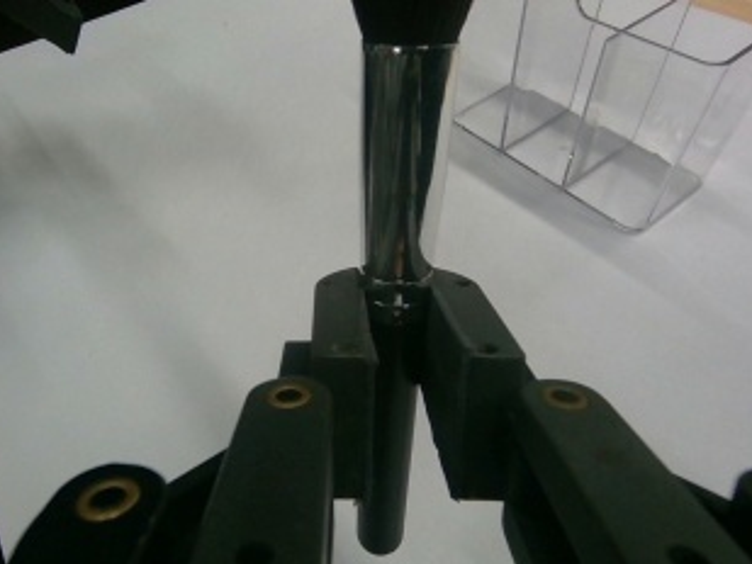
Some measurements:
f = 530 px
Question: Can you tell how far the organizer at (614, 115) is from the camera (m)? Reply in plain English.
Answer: The distance from the camera to the organizer at (614, 115) is 0.220 metres.

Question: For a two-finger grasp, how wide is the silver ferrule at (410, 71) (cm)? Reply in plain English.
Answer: A grasp on the silver ferrule at (410, 71) requires a jaw opening of about 1.3 centimetres.

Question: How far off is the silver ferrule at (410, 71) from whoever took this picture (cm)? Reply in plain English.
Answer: The silver ferrule at (410, 71) has a depth from the camera of 7.5 centimetres.

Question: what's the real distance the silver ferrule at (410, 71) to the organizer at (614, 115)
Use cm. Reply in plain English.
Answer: Straight-line distance, the silver ferrule at (410, 71) to the organizer at (614, 115): 18.4 centimetres.

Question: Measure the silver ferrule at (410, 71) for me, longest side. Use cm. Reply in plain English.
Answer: The real-world length of the silver ferrule at (410, 71) comes to approximately 4.2 centimetres.

